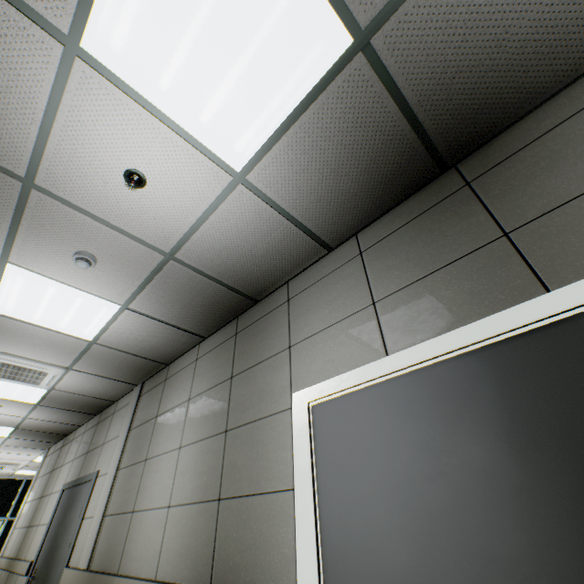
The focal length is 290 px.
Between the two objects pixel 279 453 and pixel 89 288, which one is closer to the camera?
pixel 279 453

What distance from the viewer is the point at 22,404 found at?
521 centimetres

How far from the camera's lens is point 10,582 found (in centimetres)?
522

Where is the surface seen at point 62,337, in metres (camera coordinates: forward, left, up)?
(3.49, 2.74, -0.54)

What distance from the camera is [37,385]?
444 cm

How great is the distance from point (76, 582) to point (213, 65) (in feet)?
16.9

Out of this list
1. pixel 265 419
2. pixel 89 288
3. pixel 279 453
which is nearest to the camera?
pixel 279 453

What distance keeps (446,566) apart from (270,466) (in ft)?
3.82

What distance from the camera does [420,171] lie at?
6.50 feet

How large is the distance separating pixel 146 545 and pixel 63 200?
305cm

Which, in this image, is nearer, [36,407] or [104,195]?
[104,195]

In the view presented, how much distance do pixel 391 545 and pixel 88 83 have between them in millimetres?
2705

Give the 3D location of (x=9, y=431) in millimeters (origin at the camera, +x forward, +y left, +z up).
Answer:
(6469, 6256, -3083)

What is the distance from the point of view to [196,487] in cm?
251

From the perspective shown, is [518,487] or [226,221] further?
[226,221]

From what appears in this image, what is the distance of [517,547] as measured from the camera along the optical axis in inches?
40.3

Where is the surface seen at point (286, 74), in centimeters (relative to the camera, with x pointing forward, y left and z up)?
(154, 3, 115)

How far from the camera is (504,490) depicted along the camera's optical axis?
111 cm

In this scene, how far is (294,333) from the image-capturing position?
245 cm

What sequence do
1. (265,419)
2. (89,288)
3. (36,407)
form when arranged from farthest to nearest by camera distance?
(36,407) > (89,288) > (265,419)

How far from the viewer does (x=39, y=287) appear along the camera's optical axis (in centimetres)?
279

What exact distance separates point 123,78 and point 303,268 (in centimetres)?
177

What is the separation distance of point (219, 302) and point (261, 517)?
1.87 meters
